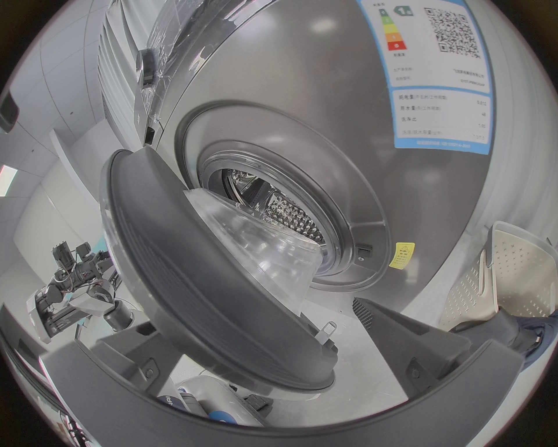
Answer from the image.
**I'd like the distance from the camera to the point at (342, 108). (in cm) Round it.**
7cm

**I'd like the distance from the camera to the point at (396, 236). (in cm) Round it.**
12cm

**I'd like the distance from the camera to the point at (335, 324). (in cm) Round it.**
47cm

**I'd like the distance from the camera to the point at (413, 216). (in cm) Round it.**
10cm

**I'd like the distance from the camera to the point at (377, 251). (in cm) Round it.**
15cm

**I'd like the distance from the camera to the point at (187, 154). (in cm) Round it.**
22cm

